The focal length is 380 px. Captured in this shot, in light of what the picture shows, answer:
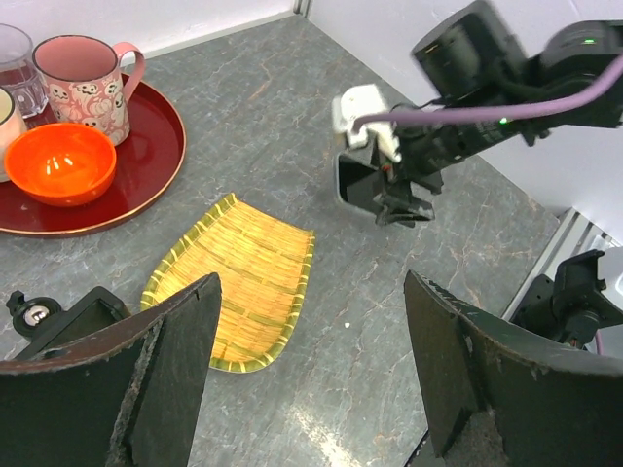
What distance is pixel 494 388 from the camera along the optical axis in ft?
0.247

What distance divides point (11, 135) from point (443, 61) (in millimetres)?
464

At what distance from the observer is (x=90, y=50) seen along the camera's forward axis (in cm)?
46.4

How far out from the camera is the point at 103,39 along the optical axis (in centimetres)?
61.1

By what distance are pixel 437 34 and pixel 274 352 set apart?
0.339m

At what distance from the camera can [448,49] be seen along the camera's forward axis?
315 mm

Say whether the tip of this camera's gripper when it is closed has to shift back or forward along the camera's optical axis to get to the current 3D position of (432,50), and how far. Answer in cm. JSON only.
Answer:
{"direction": "forward", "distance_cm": 17.0}

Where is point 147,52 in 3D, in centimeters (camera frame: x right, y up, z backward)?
(-30.1, 32.4, -67.1)

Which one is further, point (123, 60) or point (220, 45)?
point (220, 45)

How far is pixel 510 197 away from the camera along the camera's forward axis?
27.56 inches

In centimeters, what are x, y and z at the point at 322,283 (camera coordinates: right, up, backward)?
(0.7, -6.5, -50.7)

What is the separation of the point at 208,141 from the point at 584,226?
689 mm

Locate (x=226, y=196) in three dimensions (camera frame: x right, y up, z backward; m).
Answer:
(-0.120, 0.051, -0.504)

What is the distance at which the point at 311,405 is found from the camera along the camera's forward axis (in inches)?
16.67

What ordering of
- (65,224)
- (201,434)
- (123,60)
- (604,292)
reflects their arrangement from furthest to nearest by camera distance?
(123,60) → (65,224) → (604,292) → (201,434)

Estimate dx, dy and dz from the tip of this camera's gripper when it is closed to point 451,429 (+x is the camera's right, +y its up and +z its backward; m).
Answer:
(0.037, -0.033, 0.050)

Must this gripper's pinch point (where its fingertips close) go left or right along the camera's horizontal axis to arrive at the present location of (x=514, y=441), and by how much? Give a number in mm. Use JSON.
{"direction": "right", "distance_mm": 38}

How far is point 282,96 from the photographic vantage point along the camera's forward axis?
683 millimetres

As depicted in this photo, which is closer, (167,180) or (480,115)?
(480,115)

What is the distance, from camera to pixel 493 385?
0.076 metres

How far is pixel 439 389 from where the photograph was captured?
10.9 centimetres

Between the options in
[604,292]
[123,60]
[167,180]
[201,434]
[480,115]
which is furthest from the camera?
[123,60]

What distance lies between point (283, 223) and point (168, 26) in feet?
1.491

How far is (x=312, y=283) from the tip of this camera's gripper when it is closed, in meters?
0.357

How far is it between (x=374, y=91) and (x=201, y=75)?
16.51 inches

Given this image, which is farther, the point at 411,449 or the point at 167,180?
the point at 167,180

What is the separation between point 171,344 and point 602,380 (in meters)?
0.091
